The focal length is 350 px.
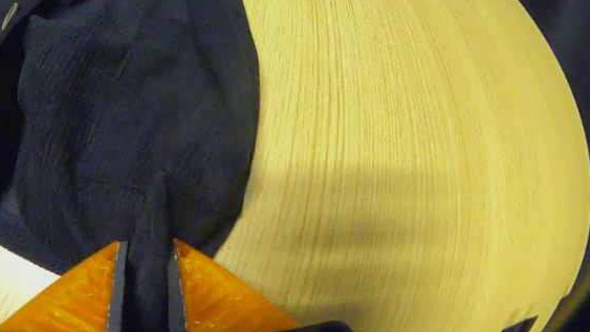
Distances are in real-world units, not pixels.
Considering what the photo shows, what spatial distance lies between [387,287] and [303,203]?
0.07 m

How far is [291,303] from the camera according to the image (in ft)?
0.48

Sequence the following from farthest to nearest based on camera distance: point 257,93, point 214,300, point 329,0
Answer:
point 329,0
point 257,93
point 214,300

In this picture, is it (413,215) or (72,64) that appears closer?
(72,64)

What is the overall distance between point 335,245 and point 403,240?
43 mm

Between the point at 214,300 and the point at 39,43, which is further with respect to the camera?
the point at 39,43

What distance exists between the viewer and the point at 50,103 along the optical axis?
12.9 centimetres

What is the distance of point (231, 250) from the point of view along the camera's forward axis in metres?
0.15

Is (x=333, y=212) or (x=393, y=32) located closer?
(x=333, y=212)

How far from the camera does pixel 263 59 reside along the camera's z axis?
0.21 m

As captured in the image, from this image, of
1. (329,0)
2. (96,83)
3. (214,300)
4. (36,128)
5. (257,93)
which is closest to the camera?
(214,300)

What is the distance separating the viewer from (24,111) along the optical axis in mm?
127

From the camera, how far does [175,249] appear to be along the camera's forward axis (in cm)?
12.7

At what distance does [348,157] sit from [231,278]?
10.5 cm

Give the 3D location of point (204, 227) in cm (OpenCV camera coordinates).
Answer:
(-3.8, 3.1, 14.5)

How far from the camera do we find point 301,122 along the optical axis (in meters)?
0.19

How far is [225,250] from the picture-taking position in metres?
0.15

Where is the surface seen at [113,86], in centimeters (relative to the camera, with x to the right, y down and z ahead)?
(-9.1, -4.7, 15.5)

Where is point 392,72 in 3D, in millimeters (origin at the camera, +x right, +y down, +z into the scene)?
(78, -72, 243)

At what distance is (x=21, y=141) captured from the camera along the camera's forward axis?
0.12m

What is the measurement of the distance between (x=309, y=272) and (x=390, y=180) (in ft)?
0.25

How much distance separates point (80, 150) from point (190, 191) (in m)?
0.06

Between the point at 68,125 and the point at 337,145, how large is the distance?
0.465 feet
